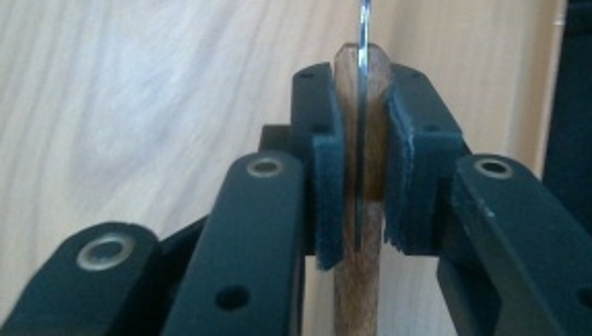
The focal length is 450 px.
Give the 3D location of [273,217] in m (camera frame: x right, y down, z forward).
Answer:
(-0.003, 0.007, 0.069)

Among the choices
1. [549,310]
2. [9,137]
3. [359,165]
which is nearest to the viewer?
[549,310]

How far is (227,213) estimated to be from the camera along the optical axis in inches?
2.76

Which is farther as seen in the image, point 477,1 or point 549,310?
point 477,1

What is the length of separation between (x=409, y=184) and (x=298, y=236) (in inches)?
1.13

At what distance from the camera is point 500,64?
0.164 metres

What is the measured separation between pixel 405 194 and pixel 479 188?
0.052 ft

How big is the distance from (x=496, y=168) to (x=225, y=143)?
0.097m

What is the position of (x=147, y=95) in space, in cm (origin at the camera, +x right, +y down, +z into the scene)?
(-5.0, -2.5, 15.4)

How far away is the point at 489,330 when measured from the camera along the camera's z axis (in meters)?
0.072

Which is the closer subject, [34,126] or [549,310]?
[549,310]

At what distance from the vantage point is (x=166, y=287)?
0.068m

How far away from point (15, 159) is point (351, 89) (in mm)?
117

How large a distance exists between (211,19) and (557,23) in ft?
0.416

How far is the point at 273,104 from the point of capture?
6.18 inches

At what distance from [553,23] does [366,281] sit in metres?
0.127

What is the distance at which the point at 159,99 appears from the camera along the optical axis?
0.155 metres

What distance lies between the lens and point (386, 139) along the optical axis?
9.7 cm

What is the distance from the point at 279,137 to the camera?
0.094 meters

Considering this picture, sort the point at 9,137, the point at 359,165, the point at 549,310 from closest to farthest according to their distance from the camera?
the point at 549,310 < the point at 359,165 < the point at 9,137

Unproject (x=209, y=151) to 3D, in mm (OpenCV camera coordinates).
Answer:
(-29, -6, 154)

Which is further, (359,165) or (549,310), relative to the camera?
(359,165)

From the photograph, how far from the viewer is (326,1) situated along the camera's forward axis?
16.1 cm
